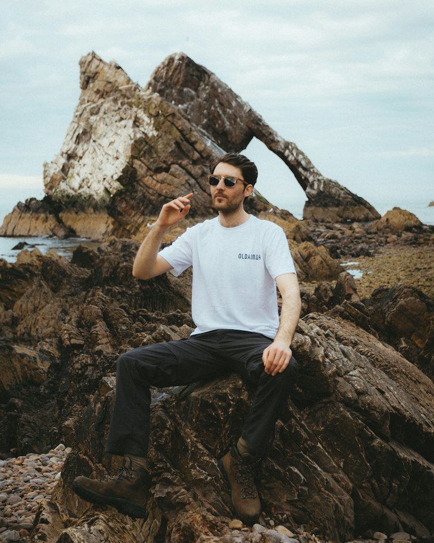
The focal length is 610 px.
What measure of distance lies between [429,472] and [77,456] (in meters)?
3.11

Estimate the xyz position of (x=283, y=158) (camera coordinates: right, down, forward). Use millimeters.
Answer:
(5689, -9596, 51840)

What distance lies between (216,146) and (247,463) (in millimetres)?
43466

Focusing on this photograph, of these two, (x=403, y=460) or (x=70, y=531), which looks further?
(x=403, y=460)

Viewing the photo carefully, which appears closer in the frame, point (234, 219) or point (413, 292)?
point (234, 219)

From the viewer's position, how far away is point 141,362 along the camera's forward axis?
15.3ft

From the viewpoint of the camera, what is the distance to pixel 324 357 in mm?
5429

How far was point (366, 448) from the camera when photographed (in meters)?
5.15

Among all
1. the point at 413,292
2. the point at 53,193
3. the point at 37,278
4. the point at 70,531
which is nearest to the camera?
the point at 70,531

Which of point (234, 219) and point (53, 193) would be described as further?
point (53, 193)

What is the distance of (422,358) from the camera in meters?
10.2

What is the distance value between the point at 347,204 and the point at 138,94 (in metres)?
19.4

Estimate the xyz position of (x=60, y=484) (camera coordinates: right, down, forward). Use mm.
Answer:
(-1393, 1895, 5433)

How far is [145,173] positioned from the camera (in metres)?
43.9

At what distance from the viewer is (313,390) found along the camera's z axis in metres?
5.27

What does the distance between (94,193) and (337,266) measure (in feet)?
94.8

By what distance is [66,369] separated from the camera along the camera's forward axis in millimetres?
9447

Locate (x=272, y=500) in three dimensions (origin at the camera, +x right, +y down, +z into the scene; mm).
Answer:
(434, 1789, 4775)

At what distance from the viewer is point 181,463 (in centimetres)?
484

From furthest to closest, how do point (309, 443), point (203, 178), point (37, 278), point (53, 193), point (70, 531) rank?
point (53, 193) → point (203, 178) → point (37, 278) → point (309, 443) → point (70, 531)

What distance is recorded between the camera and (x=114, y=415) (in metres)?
4.56

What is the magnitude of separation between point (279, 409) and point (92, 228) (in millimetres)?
44479

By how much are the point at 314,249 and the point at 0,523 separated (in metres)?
18.0
